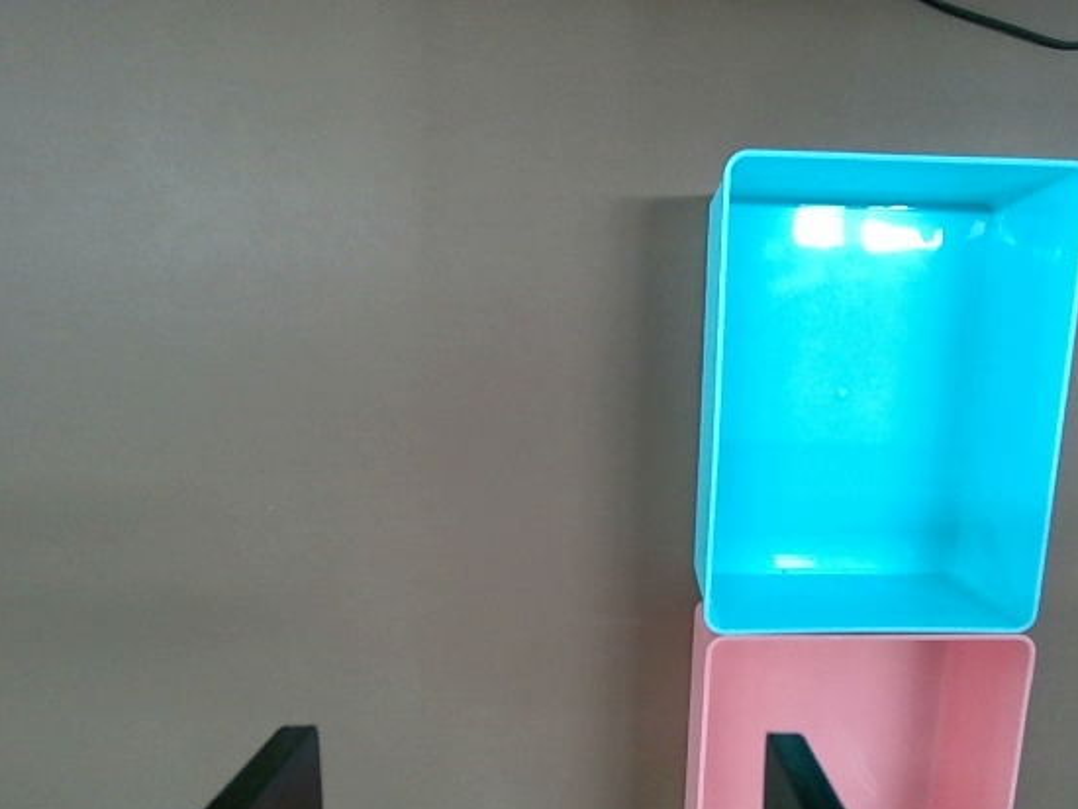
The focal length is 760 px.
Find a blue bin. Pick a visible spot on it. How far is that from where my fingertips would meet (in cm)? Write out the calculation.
Where the fingertips would meet: pixel (548, 749), depth ≈ 16.4 cm
Blue bin: pixel (888, 337), depth ≈ 59.8 cm
Ahead = object depth - fingertip depth = 59.8 - 16.4 = 43.4 cm
Right of the fingertips ≈ 24.0 cm
Down from the fingertips ≈ -16.7 cm
Total distance = √(ahead² + right² + down²) = √(43.4² + 24.0² + (-16.7)²) = 52.3 cm
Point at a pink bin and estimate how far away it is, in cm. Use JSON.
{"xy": [910, 719], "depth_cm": 65.8}
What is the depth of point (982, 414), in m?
0.597
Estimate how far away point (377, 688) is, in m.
0.636
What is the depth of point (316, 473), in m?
0.599
